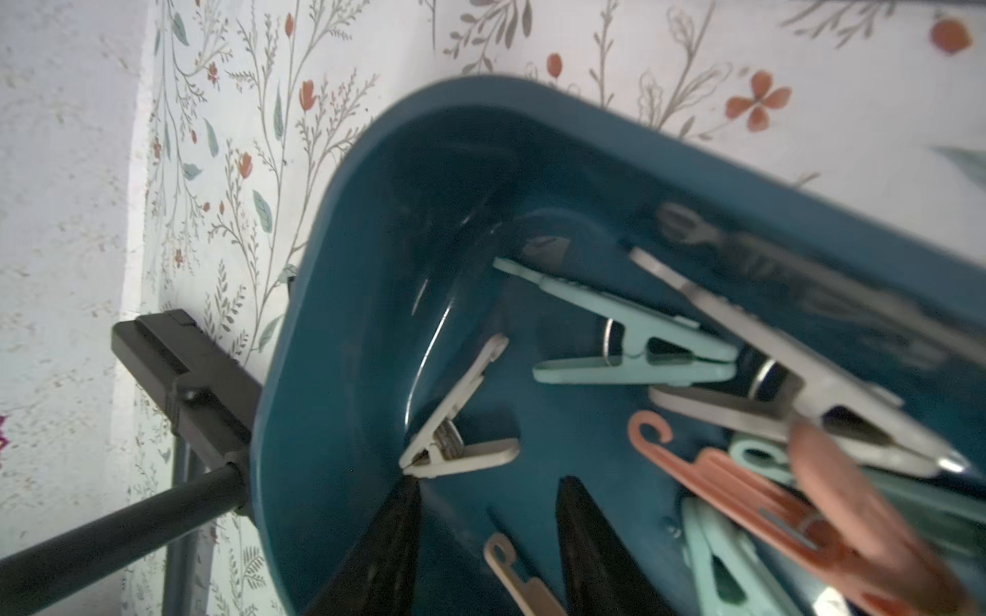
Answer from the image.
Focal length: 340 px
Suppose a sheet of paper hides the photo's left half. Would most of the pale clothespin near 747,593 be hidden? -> no
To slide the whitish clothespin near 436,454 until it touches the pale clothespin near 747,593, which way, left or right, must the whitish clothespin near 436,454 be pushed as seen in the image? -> right
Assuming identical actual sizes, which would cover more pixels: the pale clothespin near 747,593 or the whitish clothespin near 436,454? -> the pale clothespin
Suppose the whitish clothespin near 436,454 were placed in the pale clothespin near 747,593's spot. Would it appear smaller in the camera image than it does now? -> no
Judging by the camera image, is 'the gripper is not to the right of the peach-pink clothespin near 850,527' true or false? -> true
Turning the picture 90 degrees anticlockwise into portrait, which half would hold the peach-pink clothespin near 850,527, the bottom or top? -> top
